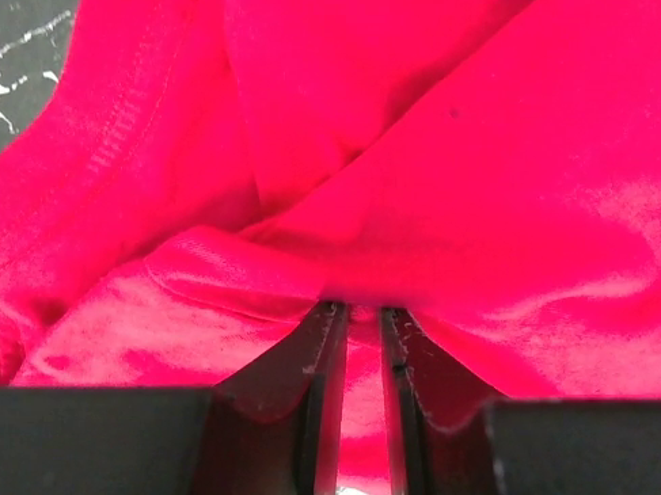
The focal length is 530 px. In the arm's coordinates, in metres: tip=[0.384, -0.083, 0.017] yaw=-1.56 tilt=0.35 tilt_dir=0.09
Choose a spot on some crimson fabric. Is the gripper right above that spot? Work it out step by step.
Crimson fabric: pixel (511, 124)
Going straight down, the gripper lands at: (363, 305)
Gap right in the image ≈ 0.036 m
Gap up in the image ≈ 0.051 m
Image right, in the arm's axes = (cos(yaw), sin(yaw)) = (cos(-1.56), sin(-1.56)) = (0.011, -1.000)
Image up, in the arm's axes = (-sin(yaw), cos(yaw)) = (1.000, 0.011)
Move = gap right × image right + gap up × image up = 0.036 × (0.011, -1.000) + 0.051 × (1.000, 0.011) = (0.051, -0.035) m
New position = tip + move = (0.384, -0.083) + (0.051, -0.035) = (0.435, -0.118) m
Length of the move = √(0.051² + (-0.035)²) = 0.062 m
Lined up (within 0.02 m)? 0.062 ≥ 0.02, so no
